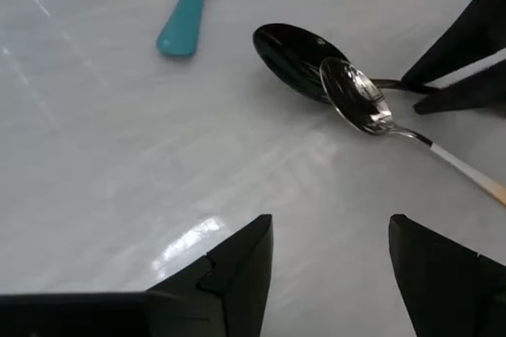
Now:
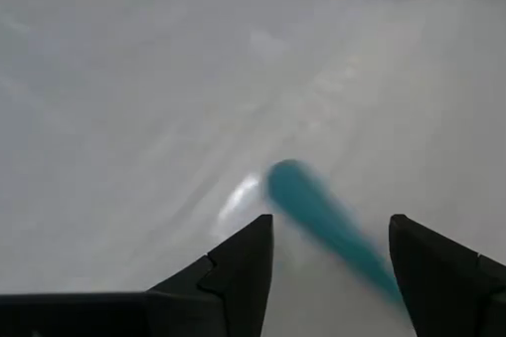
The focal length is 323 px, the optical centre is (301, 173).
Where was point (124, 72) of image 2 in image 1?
[106, 134]
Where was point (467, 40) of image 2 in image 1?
[412, 195]
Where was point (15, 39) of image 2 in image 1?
[19, 75]
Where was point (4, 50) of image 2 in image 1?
[4, 82]
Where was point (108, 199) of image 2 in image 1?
[39, 251]
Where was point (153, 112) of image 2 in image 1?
[117, 180]
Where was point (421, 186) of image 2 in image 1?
[334, 319]
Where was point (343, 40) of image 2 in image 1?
[308, 164]
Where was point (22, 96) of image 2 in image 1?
[0, 128]
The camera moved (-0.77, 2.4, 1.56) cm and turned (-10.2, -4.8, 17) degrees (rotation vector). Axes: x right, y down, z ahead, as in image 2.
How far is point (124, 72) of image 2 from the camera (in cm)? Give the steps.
In image 1: (106, 134)
Lens distortion: small
Corrected for the turn = (106, 134) rotated by (10.2, 4.8, -17) degrees = (126, 132)
Disparity in y = 132 - 72 = 60 px
Pixels from centre = 132 - 173 = -41 px
Depth = (focal length · move down - pixels from centre · move ahead) / disparity = (323 · 2.4 - (-41) · 1.56) / 60 = (775.2 - (-63.96)) / 60 = 839.16 / 60 = 14.0 cm
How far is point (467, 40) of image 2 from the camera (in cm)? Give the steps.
In image 1: (412, 195)
Lens distortion: small
Corrected for the turn = (412, 195) rotated by (10.2, 4.8, -17) degrees = (438, 99)
Disparity in y = 99 - 40 = 59 px
Pixels from centre = 99 - 173 = -74 px
Depth = (focal length · move down - pixels from centre · move ahead) / disparity = (323 · 2.4 - (-74) · 1.56) / 59 = (775.2 - (-115.44)) / 59 = 890.64 / 59 = 15.1 cm
